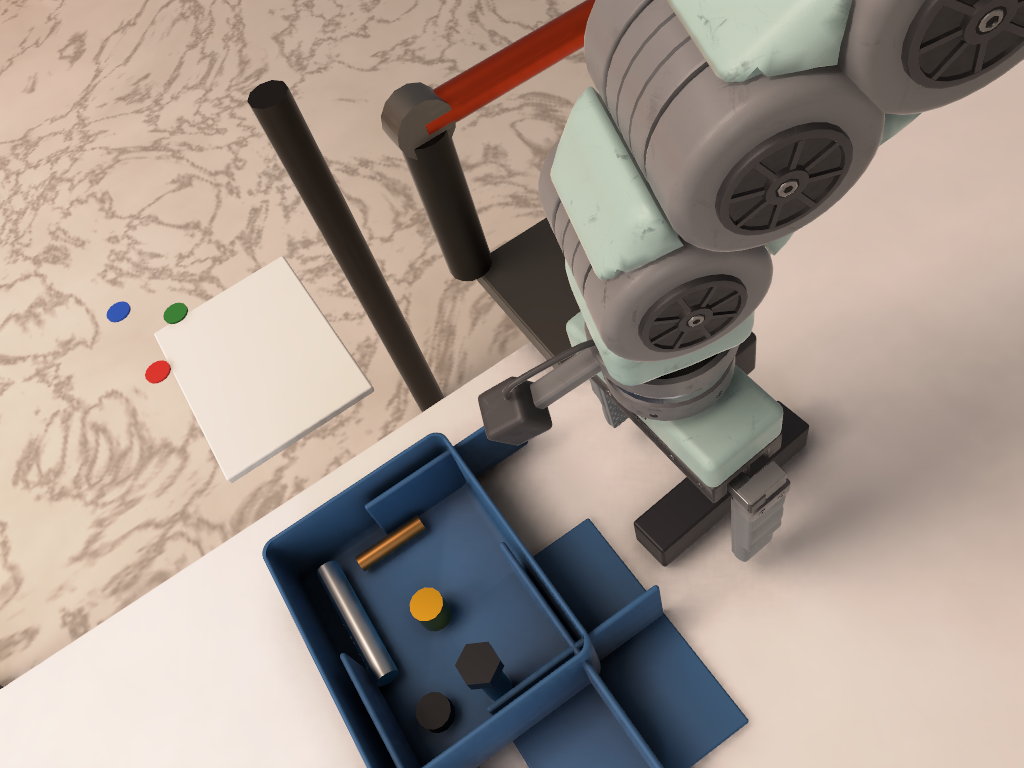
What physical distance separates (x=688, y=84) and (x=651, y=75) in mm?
16

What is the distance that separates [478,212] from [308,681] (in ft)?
4.550

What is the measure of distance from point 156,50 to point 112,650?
88.26 inches

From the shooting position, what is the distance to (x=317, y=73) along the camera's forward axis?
2.209 m

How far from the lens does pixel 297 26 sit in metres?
2.340

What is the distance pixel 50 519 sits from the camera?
162.6 cm

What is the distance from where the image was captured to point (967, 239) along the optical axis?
2.120 feet

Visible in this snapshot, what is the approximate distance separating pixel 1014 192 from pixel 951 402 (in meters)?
0.199

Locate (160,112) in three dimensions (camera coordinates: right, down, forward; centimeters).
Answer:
(-91.4, -70.6, 225.3)

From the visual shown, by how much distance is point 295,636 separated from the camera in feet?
1.914

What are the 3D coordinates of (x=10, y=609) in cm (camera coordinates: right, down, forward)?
(-89.1, 40.1, 153.9)

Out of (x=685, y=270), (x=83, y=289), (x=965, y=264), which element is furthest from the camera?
(x=83, y=289)

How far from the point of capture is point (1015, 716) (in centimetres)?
47.5

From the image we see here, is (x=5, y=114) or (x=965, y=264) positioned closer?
(x=965, y=264)

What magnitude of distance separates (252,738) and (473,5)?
2067 millimetres

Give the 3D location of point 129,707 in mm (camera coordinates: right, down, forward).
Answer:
(-256, 217, 580)

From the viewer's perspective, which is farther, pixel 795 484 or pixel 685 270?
pixel 795 484

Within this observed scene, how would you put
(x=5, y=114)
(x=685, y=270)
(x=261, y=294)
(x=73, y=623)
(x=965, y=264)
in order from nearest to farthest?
(x=685, y=270) < (x=965, y=264) < (x=261, y=294) < (x=73, y=623) < (x=5, y=114)

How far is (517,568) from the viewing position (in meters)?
0.525

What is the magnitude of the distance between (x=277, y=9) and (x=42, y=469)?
1.425m

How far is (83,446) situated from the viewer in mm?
1705

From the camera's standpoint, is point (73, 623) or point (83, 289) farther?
point (83, 289)

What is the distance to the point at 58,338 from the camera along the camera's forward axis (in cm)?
188.1
